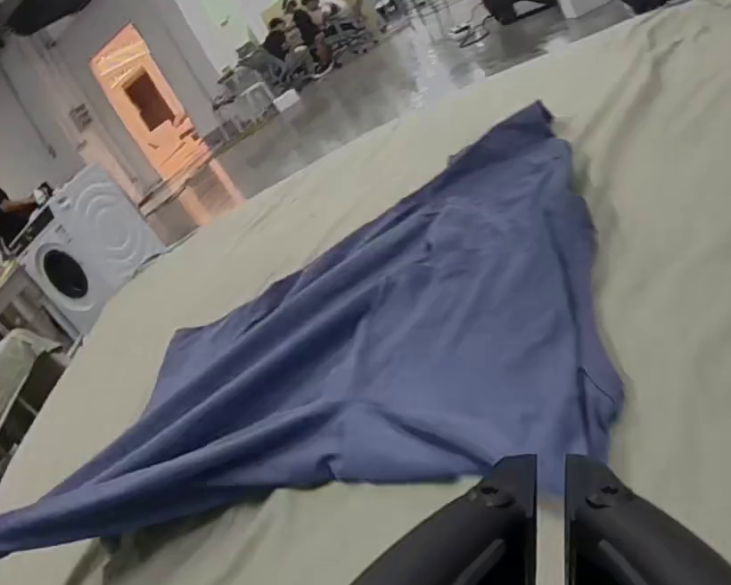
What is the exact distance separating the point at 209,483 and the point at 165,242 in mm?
4232

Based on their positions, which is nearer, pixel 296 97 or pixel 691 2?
pixel 691 2

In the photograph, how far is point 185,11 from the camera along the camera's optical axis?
651.4cm

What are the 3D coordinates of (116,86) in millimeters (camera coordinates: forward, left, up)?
(7425, 4275, 3084)

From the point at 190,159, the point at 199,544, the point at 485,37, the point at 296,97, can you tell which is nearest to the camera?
the point at 199,544

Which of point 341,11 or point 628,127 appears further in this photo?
point 341,11

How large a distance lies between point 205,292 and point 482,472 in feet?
2.294

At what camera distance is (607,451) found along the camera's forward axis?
0.255 m

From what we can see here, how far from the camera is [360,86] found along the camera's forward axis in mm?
4665

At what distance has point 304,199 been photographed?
3.157 feet

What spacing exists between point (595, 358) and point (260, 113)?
22.312 feet

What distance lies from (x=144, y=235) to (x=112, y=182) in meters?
0.395

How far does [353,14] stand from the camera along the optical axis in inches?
256.70

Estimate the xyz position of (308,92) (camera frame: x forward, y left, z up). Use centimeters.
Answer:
(621.0, 83.3, 247.3)

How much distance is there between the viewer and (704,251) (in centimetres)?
31.0

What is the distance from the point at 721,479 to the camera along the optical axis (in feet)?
0.660

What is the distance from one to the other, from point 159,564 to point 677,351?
479 millimetres

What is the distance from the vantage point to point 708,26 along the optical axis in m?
0.602

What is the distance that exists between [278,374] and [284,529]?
16.2 centimetres

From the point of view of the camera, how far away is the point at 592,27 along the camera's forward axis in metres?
2.472

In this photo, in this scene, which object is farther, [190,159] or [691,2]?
[190,159]

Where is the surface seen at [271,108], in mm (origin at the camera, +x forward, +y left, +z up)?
(6426, 1338, 2323)

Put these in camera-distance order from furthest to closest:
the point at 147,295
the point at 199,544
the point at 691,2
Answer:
the point at 147,295 > the point at 691,2 > the point at 199,544
